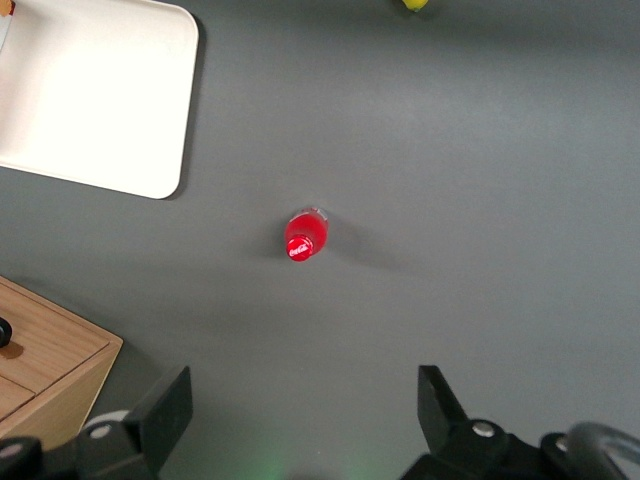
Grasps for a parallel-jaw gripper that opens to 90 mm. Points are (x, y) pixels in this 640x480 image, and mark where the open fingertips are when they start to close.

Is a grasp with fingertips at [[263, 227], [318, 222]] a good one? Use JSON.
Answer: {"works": false, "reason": "slips"}

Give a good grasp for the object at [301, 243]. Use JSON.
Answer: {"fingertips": [[296, 211], [311, 274]]}

